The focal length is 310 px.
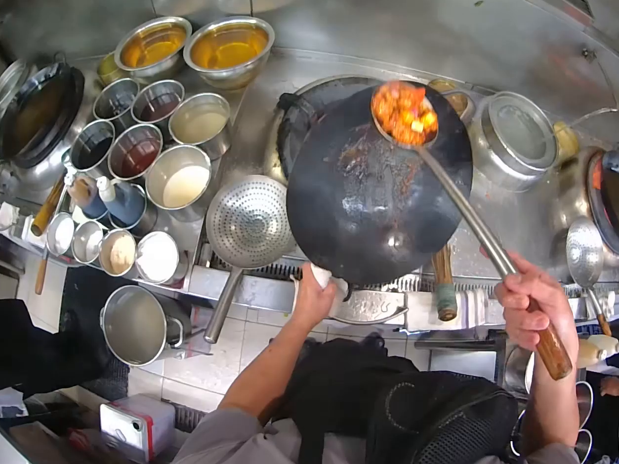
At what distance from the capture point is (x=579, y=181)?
2.736 ft

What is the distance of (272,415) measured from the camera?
399mm

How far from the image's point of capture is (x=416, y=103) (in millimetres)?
473

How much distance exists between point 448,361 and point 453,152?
1.001m

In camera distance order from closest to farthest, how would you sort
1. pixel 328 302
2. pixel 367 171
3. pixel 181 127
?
pixel 328 302, pixel 367 171, pixel 181 127

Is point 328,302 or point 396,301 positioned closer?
point 328,302

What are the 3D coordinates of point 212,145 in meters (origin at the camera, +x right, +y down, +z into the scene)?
(-0.288, -0.246, 0.830)

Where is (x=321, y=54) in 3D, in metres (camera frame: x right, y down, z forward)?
(0.033, -0.676, 1.023)

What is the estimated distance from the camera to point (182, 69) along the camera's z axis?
0.876 m

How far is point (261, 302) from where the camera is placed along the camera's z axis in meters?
0.739

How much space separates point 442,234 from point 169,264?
0.653 metres

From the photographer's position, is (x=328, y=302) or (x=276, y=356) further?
(x=328, y=302)

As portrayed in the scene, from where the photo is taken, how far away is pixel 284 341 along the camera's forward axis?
52.4 centimetres

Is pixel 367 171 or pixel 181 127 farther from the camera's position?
pixel 181 127

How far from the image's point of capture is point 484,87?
1.013 meters

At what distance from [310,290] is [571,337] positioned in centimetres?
45.1

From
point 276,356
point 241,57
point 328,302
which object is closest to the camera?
point 276,356

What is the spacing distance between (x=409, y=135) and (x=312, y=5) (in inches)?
38.39

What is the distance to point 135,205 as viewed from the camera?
0.669 meters

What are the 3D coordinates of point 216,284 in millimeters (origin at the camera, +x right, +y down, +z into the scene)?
(-232, 132, 728)

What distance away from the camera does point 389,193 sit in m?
0.721

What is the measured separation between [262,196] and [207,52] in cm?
54.8

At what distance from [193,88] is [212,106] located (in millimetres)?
222
